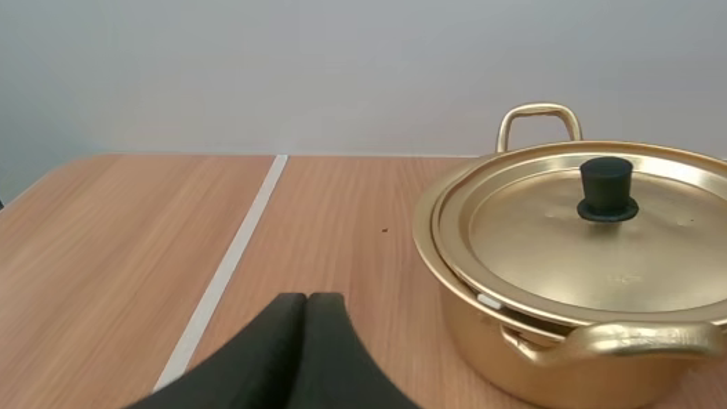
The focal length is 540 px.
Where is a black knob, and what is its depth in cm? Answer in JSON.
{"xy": [607, 202], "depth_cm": 25.1}
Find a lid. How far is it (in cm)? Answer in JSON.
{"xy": [580, 231], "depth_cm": 25.1}
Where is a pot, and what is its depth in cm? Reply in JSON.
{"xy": [582, 303], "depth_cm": 21.6}
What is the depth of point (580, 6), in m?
0.405
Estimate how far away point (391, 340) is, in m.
0.300
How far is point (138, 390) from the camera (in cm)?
27.7
